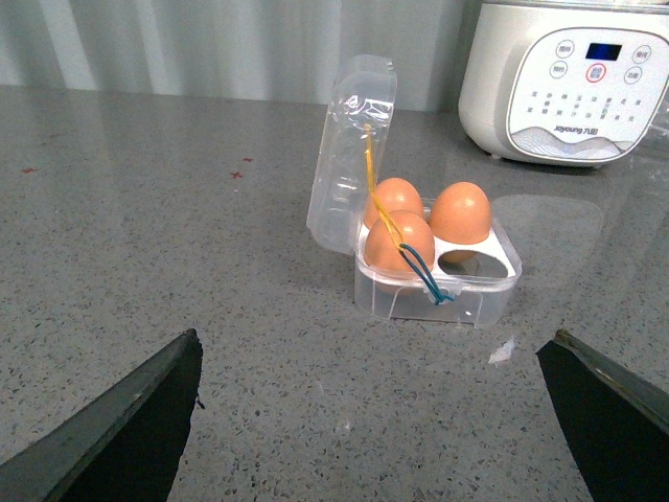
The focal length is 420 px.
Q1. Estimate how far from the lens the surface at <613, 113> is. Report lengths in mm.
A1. 435 millimetres

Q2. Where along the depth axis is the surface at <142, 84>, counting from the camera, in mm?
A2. 723 millimetres

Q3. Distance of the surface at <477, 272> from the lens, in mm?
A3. 262 millimetres

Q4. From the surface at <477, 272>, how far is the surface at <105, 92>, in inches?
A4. 29.1 inches

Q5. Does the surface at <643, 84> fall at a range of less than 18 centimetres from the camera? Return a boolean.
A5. False

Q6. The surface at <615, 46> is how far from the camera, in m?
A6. 0.405 metres

